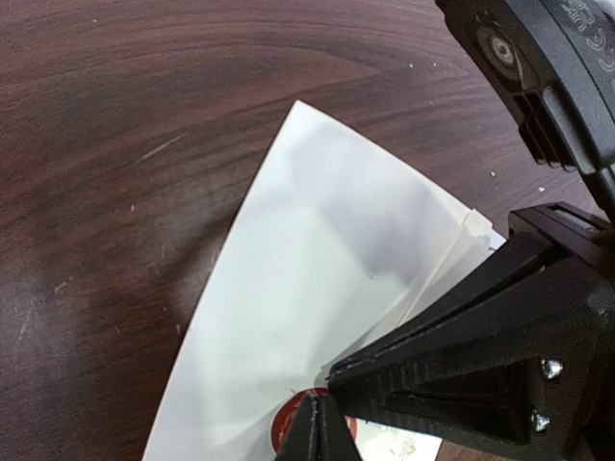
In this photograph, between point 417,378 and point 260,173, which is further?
point 260,173

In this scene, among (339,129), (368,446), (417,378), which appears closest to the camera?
(417,378)

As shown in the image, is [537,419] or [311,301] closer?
[537,419]

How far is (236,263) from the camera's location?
99 mm

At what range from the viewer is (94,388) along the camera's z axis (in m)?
0.07

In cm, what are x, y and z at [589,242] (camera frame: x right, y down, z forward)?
(7.9, 0.3, 6.7)

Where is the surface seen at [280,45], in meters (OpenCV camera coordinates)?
(-0.012, -0.080, 0.126)

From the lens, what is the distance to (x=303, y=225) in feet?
0.36

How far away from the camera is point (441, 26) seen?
18.4 cm

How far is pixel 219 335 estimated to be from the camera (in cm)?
9.1

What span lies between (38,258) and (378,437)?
13.1 cm

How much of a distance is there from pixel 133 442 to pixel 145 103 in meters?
0.11

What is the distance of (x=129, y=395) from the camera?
0.08m

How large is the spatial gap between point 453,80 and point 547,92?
0.14 metres

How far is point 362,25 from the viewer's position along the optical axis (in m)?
0.15

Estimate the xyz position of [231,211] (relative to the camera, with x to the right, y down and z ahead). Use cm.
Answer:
(-2.4, -0.6, 10.2)

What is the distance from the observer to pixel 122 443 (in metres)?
0.07

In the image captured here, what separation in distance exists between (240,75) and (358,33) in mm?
75

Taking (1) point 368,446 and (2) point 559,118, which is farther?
(1) point 368,446

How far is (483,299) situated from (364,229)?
0.05m

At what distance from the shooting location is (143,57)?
0.334 feet

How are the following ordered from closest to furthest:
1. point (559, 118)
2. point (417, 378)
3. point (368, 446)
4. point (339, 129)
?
point (559, 118)
point (417, 378)
point (368, 446)
point (339, 129)

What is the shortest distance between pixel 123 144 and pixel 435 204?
0.13 meters
